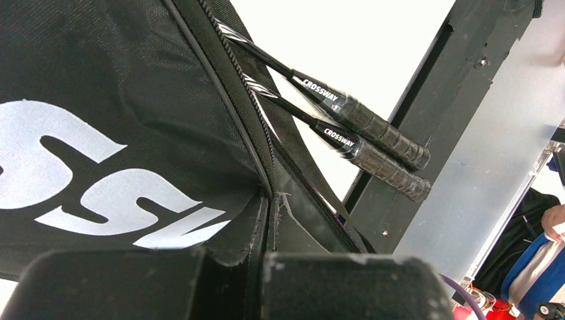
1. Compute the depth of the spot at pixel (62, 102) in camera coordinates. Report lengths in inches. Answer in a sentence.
Along the camera's viewing axis, the spot at pixel (62, 102) is 5.0 inches out.
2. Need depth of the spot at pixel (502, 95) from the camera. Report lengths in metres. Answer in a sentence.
The distance from the camera to the spot at pixel (502, 95) is 0.421 metres.
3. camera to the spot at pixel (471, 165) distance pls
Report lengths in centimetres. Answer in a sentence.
The distance from the camera to the spot at pixel (471, 165) is 44.8 centimetres.
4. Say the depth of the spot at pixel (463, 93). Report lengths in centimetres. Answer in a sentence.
The range from the camera to the spot at pixel (463, 93) is 35.8 centimetres.
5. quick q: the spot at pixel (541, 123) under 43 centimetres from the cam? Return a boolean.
False
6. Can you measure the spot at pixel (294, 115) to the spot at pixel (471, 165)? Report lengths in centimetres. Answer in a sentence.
In the real scene, the spot at pixel (294, 115) and the spot at pixel (471, 165) are separated by 37.0 centimetres, point to point.
